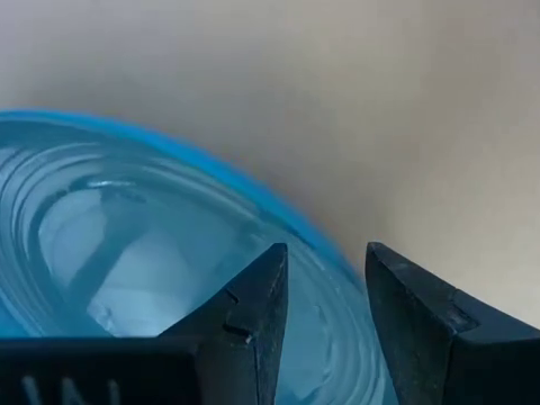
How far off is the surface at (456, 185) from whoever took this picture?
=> 11.1 centimetres
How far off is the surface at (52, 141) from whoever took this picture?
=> 14.3 centimetres
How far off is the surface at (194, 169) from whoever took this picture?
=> 13.3 centimetres
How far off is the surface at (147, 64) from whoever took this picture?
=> 13.0 centimetres
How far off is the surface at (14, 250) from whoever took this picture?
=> 16.9 centimetres
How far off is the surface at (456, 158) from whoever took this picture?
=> 10.7 centimetres
